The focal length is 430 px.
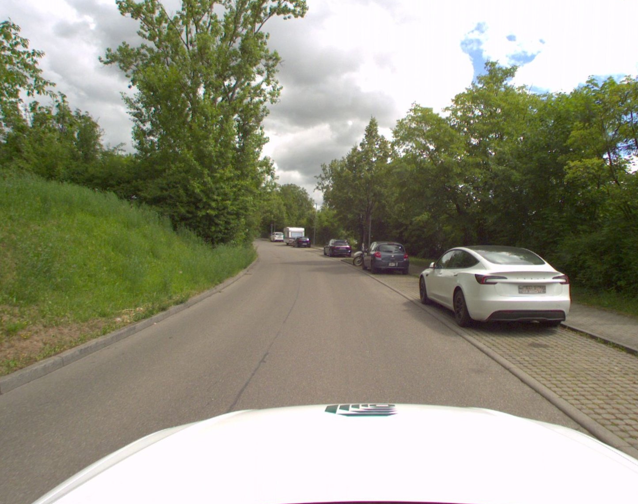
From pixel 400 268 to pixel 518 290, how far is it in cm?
1285

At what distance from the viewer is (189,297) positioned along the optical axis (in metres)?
10.9

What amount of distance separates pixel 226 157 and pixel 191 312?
13.2 m

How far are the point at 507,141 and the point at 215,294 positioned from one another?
1185cm

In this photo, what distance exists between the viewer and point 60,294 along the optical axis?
27.1 feet

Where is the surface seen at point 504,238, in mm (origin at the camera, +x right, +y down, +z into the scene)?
(8068, -590, 17939)

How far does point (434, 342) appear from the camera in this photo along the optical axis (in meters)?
6.45

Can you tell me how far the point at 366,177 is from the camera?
26.2m

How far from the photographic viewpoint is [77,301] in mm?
7984

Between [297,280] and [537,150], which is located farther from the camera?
[297,280]

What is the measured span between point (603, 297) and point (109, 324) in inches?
405

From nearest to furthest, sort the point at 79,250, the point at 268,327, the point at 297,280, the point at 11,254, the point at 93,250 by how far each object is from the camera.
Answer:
the point at 268,327
the point at 11,254
the point at 79,250
the point at 93,250
the point at 297,280

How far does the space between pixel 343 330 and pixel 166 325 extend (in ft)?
11.3

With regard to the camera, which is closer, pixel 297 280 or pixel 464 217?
pixel 297 280

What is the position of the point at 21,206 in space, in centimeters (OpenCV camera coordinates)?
(-753, -115, 1160)

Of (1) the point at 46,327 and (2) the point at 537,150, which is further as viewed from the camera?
(2) the point at 537,150

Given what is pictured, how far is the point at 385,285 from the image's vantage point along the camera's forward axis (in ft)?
48.3

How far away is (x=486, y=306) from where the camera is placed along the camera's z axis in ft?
22.6

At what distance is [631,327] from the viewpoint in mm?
6878

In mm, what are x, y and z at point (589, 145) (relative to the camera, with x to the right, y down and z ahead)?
(9190, -3562, 13732)

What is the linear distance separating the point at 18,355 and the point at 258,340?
3019 millimetres

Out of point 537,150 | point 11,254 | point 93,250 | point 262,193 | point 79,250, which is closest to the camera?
point 11,254

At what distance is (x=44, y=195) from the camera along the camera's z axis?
39.7 feet
